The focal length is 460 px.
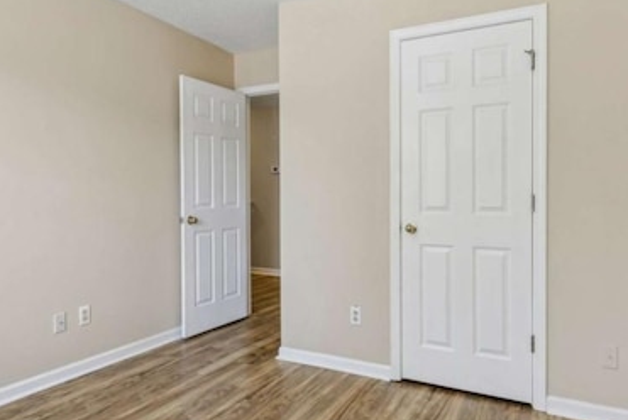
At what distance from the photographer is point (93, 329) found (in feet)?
9.82

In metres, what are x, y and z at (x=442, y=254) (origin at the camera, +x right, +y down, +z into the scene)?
(0.75, 0.26, 2.67)

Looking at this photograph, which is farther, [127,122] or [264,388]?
[127,122]

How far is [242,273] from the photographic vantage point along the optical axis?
4.16 m

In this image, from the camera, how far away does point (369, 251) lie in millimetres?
2895

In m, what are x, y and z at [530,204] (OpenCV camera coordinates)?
(1.15, -0.03, 2.43)

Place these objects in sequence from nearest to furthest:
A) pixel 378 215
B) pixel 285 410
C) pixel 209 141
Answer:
1. pixel 285 410
2. pixel 378 215
3. pixel 209 141

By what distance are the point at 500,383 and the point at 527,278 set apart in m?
0.61

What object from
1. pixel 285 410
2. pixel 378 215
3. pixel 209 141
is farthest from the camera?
pixel 209 141

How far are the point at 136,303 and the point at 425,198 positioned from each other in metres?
2.17

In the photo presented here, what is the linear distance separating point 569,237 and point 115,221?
281cm

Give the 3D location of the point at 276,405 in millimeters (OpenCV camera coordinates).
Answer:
(-203, 1062, 2478)

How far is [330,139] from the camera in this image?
9.86 ft

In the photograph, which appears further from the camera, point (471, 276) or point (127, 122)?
point (127, 122)

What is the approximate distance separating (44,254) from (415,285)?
7.31ft

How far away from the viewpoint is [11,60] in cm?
251

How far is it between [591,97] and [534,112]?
26 cm

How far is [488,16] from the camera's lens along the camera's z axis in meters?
2.51

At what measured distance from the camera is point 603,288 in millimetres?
2285

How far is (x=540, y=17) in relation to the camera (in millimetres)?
2391

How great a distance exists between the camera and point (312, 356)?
3.09 metres

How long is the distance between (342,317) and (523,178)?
139cm

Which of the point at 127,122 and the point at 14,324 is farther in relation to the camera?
the point at 127,122
